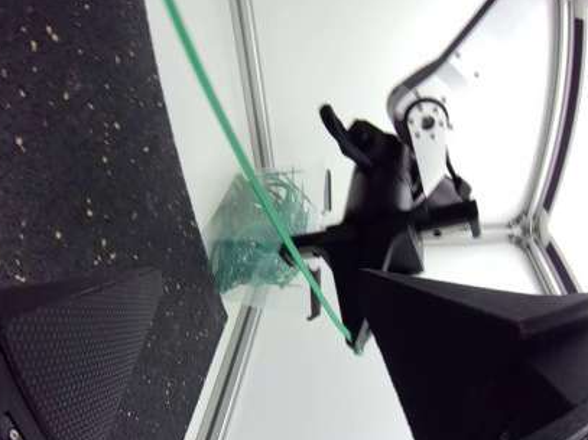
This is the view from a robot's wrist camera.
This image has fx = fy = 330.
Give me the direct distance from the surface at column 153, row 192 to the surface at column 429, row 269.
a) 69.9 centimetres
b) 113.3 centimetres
a
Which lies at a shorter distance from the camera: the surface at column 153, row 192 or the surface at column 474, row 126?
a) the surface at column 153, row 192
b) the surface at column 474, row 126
a
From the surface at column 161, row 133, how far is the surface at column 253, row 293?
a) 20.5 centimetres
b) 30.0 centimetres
b
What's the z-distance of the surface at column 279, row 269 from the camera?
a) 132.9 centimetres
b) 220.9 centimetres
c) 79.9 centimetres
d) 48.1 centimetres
d
